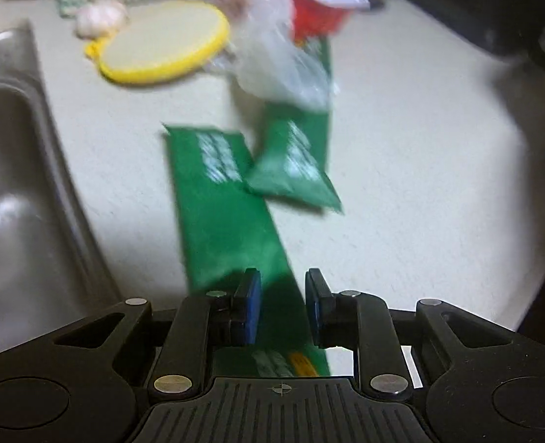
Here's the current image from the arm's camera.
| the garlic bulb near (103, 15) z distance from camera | 10.3 inches |
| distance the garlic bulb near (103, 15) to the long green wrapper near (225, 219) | 9.0 inches |
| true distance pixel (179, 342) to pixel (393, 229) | 7.3 inches |
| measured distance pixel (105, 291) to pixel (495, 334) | 7.1 inches |
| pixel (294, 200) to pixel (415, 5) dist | 19.5 inches |
